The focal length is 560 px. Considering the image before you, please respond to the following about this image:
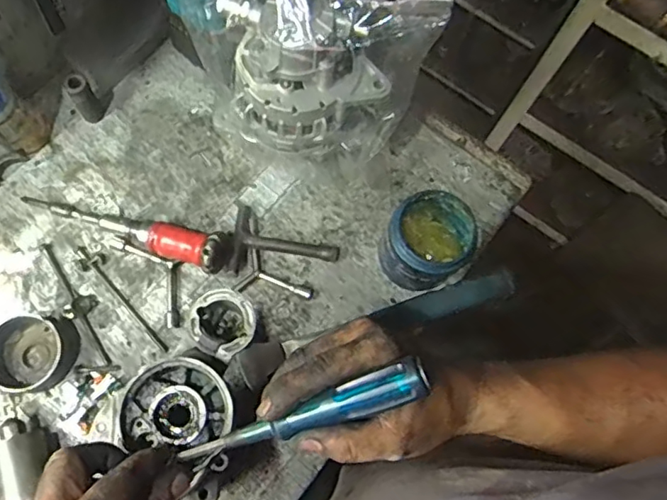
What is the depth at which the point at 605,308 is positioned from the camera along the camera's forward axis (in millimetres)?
1666

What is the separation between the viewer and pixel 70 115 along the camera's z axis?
28.76 inches

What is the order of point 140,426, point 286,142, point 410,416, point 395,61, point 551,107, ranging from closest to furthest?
1. point 410,416
2. point 140,426
3. point 395,61
4. point 286,142
5. point 551,107

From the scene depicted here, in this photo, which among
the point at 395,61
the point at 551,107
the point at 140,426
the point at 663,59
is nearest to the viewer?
the point at 140,426

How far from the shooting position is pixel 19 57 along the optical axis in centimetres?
67.2

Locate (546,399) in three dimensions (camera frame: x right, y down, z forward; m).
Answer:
(0.148, 0.104, 0.403)

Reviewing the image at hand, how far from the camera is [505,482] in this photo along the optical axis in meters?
0.386

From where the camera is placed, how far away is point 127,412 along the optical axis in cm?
40.3

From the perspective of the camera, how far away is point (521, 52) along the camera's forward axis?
152.4 cm

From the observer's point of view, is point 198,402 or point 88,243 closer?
point 198,402

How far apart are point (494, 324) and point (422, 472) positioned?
118.0 centimetres

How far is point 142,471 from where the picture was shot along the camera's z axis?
35.7cm

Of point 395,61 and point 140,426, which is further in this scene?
point 395,61

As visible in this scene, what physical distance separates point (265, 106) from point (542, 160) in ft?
3.534

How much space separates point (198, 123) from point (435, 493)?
1.783 ft

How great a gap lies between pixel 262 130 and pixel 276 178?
3.92 inches

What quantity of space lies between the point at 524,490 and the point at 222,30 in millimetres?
477

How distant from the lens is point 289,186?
0.719 meters

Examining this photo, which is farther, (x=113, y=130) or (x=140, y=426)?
(x=113, y=130)

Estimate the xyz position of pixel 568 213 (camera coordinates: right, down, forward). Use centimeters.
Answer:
(62.2, -9.7, 153.4)

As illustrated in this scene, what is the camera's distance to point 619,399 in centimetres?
40.9

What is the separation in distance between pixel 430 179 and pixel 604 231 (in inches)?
36.70

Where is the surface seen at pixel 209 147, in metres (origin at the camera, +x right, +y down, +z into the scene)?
(-0.162, -0.134, 0.729)
